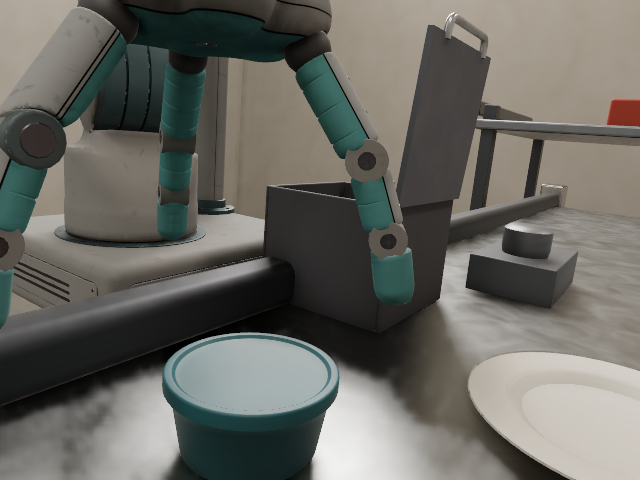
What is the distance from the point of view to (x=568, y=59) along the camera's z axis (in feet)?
11.282

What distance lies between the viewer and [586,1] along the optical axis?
3.333 m

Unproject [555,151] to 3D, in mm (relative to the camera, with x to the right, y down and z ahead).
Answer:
(1732, -651, 3561)

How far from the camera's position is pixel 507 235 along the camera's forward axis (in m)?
0.671

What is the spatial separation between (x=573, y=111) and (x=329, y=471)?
3.806 m

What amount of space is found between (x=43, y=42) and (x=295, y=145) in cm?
230.9

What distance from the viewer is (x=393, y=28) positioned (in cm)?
417.5

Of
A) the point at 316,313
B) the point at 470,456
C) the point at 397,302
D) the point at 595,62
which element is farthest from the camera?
the point at 595,62

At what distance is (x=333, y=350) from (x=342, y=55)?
4.452m

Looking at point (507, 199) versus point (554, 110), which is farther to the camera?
point (507, 199)

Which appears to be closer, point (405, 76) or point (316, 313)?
point (316, 313)

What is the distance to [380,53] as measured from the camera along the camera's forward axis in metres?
4.275

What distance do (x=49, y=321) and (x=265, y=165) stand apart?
16.330 ft

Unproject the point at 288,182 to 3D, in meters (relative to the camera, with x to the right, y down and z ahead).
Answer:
(-0.329, -0.601, 5.064)

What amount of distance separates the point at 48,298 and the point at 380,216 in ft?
1.392

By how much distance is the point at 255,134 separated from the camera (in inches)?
206.61

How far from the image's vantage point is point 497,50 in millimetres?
3707

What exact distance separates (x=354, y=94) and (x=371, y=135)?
0.021m

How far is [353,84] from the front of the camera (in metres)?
4.471

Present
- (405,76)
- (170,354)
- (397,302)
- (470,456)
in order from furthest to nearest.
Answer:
(405,76), (170,354), (470,456), (397,302)

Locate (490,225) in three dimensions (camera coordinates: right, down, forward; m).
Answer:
(0.397, -0.034, 1.126)

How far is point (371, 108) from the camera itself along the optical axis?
14.416 feet
